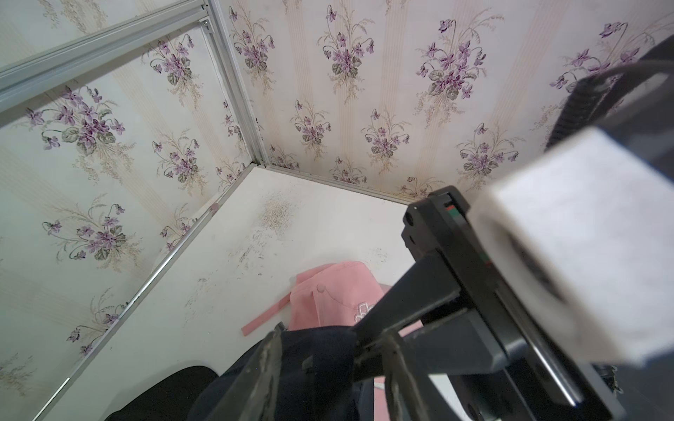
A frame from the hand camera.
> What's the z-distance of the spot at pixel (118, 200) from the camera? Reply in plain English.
The depth of the spot at pixel (118, 200) is 481 millimeters.
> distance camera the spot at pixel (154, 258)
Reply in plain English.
The spot at pixel (154, 258) has a depth from the camera of 576 millimeters.
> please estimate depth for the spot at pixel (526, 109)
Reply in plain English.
The depth of the spot at pixel (526, 109) is 460 millimeters.
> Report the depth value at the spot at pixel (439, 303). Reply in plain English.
The spot at pixel (439, 303) lies at roughly 100 millimeters from the camera.
